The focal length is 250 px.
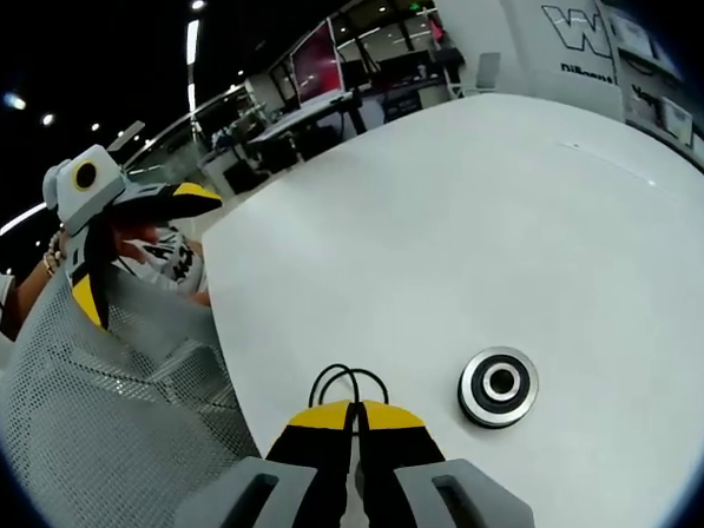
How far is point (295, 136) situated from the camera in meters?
2.80

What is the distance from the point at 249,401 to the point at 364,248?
164mm

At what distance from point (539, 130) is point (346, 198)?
42.7cm

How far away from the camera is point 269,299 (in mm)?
223

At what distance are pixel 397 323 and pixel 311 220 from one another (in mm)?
190

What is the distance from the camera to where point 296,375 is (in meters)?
0.16

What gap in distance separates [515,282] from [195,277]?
0.67 m

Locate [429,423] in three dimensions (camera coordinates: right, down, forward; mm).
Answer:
(41, 84, 108)

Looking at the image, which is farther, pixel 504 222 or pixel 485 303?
pixel 504 222

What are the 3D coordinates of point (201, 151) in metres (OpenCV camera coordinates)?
(-2.733, -2.082, 3.599)

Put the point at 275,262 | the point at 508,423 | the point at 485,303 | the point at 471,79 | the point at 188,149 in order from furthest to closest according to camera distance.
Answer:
1. the point at 188,149
2. the point at 471,79
3. the point at 275,262
4. the point at 485,303
5. the point at 508,423

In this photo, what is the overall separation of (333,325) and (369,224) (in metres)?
0.12

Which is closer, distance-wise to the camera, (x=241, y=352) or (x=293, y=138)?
(x=241, y=352)

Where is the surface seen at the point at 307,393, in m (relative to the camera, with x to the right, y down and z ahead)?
(-0.029, 0.083, 0.144)

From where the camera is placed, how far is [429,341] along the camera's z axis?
0.14 metres

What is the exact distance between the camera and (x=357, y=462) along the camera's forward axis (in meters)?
0.10

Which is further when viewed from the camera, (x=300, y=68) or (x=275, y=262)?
(x=300, y=68)

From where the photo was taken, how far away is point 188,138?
344.6 centimetres

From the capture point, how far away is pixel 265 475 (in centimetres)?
4.3

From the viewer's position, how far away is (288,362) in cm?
16.6

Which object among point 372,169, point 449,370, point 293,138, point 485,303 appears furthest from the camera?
point 293,138

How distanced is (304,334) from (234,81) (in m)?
5.24

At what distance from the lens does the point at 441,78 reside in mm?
1688
